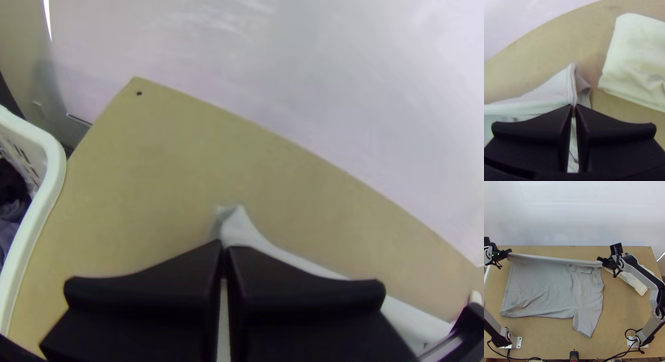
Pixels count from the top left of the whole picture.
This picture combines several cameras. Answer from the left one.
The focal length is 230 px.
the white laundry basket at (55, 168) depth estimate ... 0.17 m
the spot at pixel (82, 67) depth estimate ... 0.41 m
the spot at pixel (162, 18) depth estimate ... 0.29 m
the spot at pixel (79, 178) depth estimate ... 0.18 m
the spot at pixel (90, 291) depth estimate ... 0.04 m
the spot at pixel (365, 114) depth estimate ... 0.34 m
